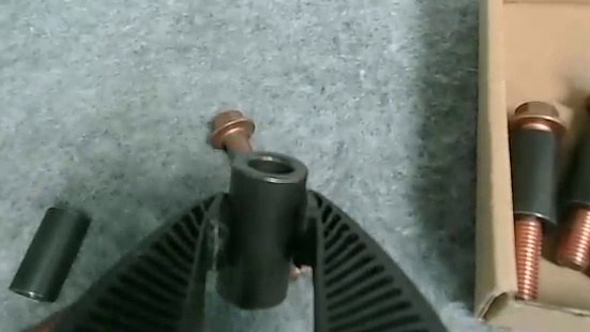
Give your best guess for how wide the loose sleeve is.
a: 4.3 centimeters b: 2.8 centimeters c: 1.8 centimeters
c
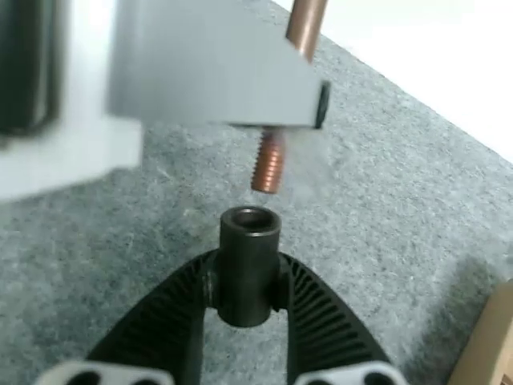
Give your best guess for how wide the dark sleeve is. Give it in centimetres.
2.1 centimeters
